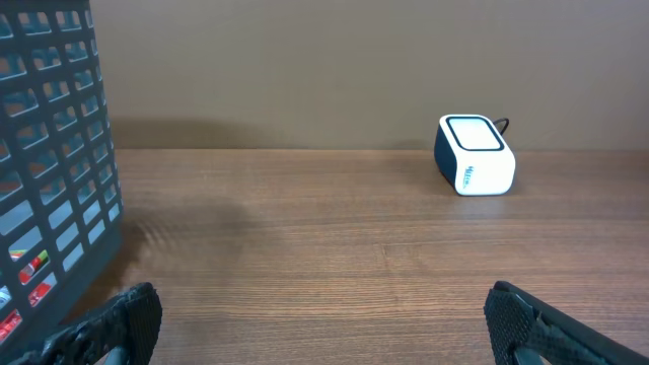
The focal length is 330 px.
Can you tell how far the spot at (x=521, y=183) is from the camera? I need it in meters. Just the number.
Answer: 0.53
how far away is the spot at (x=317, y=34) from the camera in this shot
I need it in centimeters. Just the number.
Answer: 53
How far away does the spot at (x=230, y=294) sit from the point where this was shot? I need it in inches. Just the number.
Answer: 13
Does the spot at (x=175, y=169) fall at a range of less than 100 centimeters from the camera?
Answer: Yes
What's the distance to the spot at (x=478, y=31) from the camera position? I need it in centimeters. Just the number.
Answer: 54
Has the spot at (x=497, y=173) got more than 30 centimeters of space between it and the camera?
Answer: Yes
